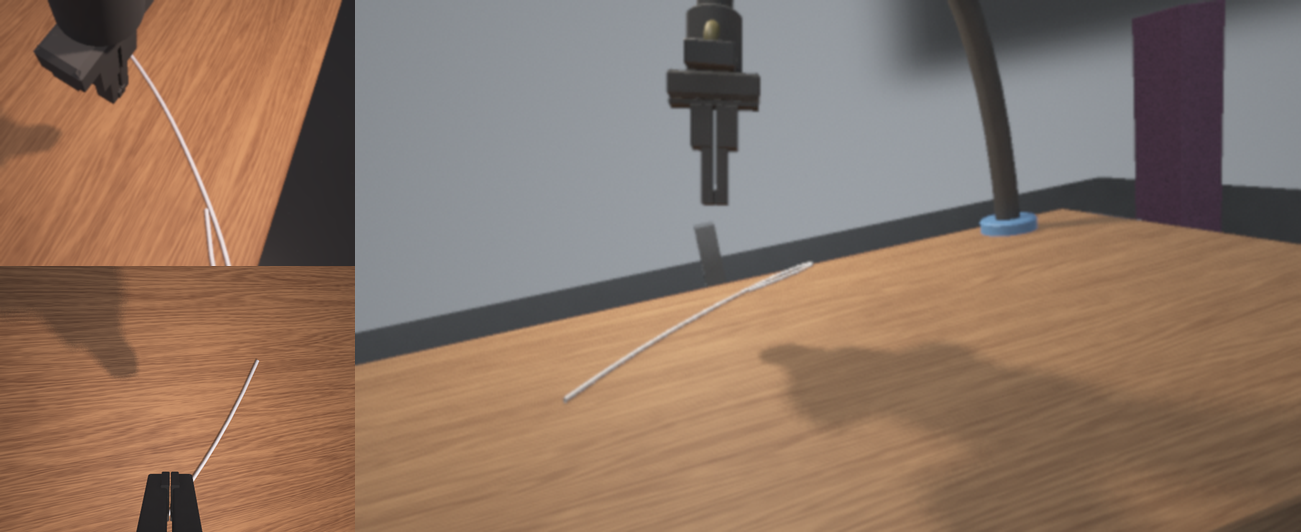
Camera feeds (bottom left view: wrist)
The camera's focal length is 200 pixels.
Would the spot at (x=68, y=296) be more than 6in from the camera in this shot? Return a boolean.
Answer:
True
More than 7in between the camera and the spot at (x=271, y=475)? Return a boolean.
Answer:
True
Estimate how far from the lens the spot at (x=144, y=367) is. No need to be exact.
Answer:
11in
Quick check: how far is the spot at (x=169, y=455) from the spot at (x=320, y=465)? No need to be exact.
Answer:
10in
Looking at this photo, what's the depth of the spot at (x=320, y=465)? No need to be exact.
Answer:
13in
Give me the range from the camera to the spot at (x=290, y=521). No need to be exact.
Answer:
13in
